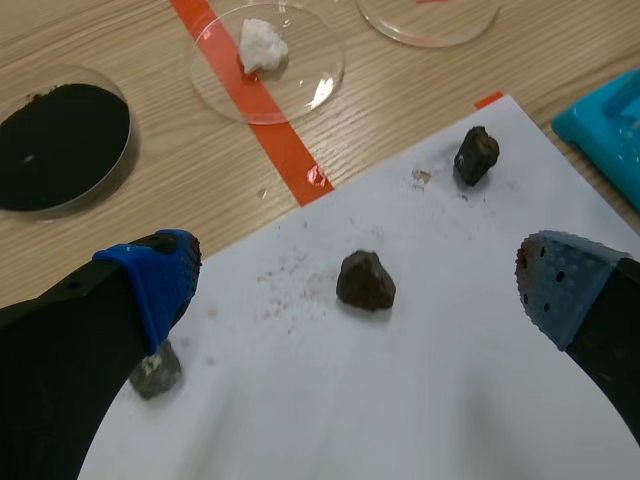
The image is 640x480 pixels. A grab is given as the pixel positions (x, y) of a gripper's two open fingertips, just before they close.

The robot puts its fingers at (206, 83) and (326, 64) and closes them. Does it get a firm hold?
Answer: No

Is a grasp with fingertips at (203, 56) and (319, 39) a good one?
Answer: Yes

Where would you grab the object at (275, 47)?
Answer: [[221, 58], [304, 45]]

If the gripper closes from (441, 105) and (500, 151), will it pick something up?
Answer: No

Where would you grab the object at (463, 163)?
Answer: [[434, 143], [507, 185]]

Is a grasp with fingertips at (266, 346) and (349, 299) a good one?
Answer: No

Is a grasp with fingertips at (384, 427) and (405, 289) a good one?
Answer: No

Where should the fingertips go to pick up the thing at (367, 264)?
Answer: [[318, 264], [417, 306]]

